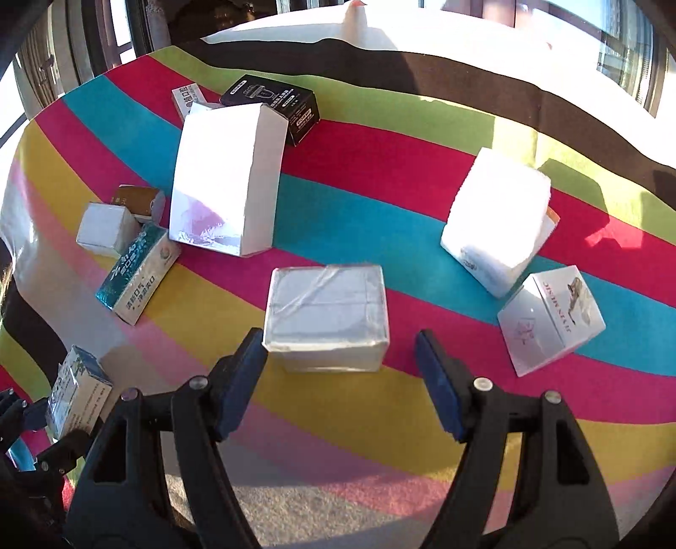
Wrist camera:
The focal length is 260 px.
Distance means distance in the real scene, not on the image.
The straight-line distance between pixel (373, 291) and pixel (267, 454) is 8.7 centimetres.
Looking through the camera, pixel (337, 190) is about 18.7 centimetres away.
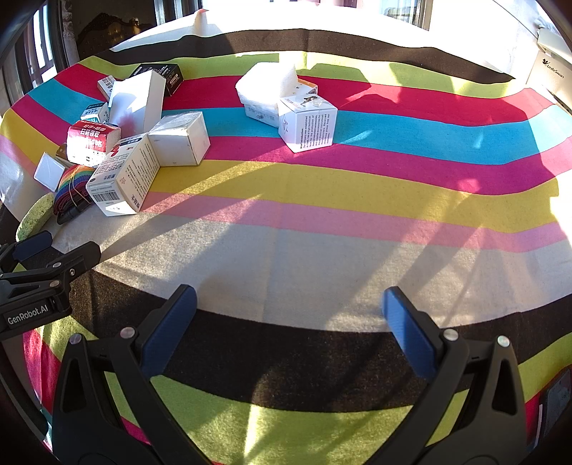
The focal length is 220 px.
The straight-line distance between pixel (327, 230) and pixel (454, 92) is 30.7 centimetres.
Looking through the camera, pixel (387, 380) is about 8.3 centimetres away.
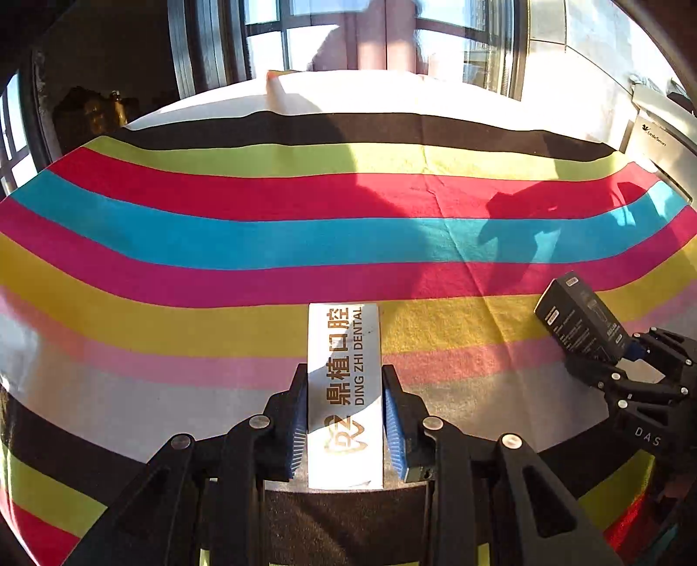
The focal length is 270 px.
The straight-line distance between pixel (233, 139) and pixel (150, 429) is 31.8 centimetres.
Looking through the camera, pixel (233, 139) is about 26.8 centimetres away.
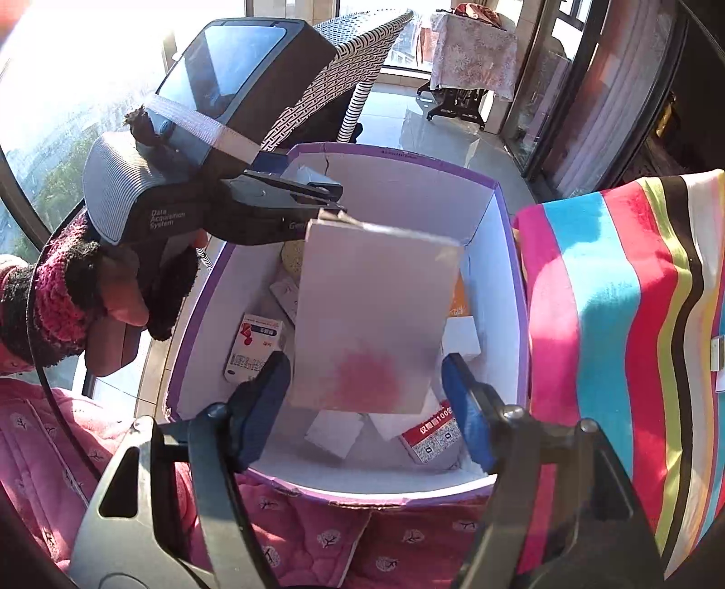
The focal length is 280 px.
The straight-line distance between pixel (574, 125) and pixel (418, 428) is 143.1 centimetres.
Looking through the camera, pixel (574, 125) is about 87.1 centimetres away.
